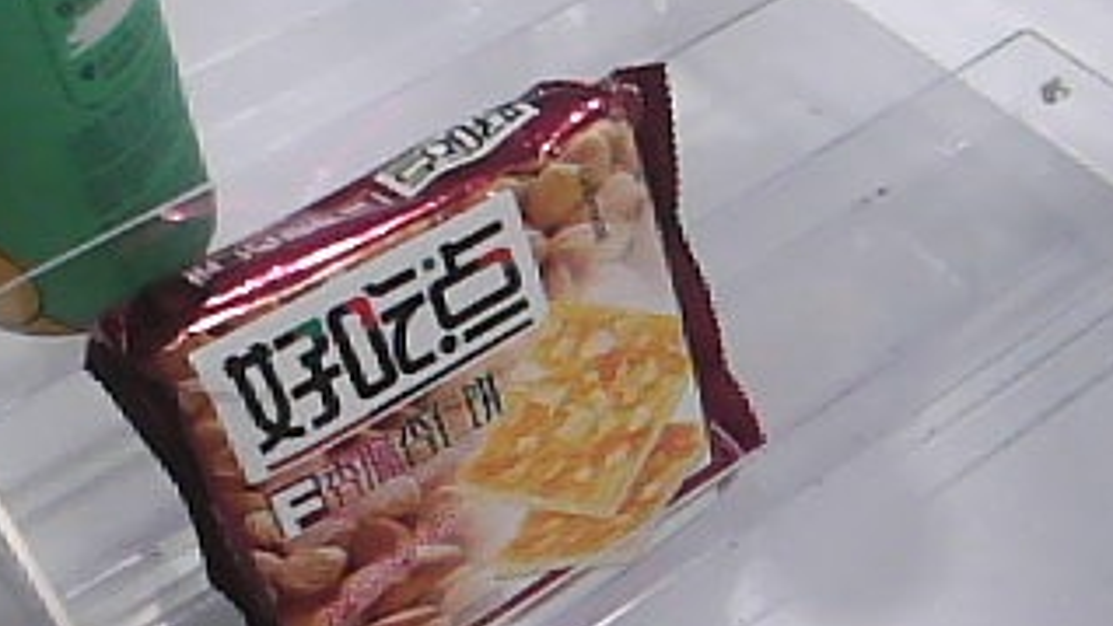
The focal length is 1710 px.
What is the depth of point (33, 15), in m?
0.324
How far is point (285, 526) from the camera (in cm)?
37.6
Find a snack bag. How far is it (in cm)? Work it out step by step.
Pixel: (435, 396)
Edge pixels: (200, 528), (690, 265)
Size in the image = sqrt((690 - 200)^2 + (528 - 265)^2) = 556 px
Physical size: about 13.3 cm
Distance = focal length * physical size / size in the image = 1710 * 13.3 / 556 = 40.9 cm
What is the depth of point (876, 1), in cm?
61.1
